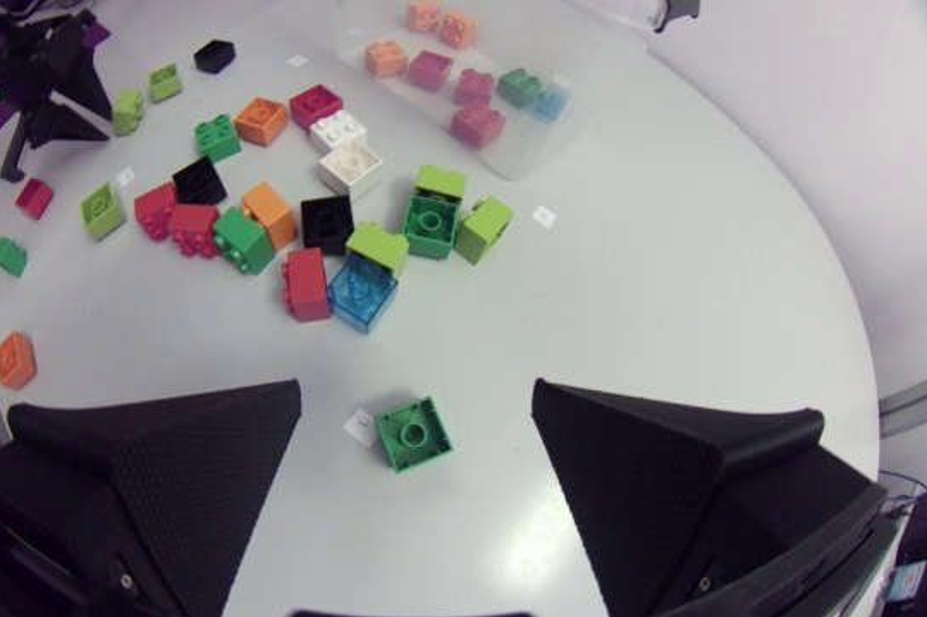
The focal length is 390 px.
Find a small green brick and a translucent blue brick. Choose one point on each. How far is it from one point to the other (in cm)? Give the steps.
Small green brick: at (484, 224), depth ≈ 23.3 cm
Translucent blue brick: at (362, 289), depth ≈ 22.9 cm
Offset in the image plane ≈ 8.3 cm
Depth offset = 23.3 − 22.9 = 0.4 cm
Straight-line distance = √(offset in the image plane² + depth offset²) = √(8.3² + 0.4²) = 8.3 cm
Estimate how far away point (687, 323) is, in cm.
26.1
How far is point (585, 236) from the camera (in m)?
0.280
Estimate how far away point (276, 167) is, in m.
0.270
